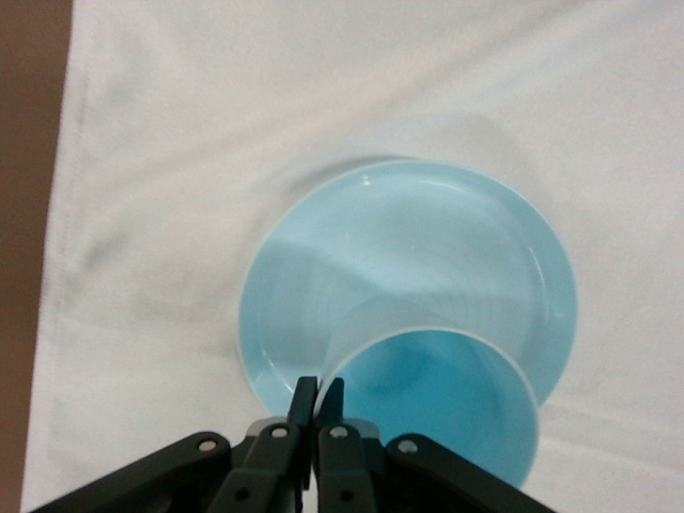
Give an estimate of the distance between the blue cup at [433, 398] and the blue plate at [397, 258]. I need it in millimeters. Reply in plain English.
I get 75 mm.

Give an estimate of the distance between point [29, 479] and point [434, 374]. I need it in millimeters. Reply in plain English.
I get 274 mm.

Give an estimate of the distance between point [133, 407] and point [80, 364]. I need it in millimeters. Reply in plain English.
I get 41 mm.

